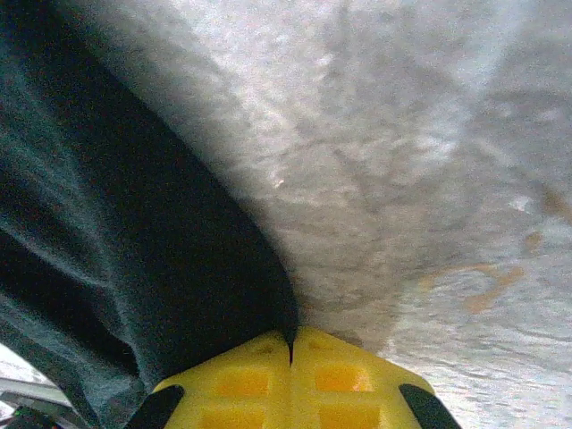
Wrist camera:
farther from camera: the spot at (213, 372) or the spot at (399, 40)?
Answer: spot at (213, 372)
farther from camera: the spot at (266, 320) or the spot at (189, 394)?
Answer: spot at (266, 320)
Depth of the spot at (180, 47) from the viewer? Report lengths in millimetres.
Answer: 53
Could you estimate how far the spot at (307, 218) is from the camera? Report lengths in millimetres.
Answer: 67
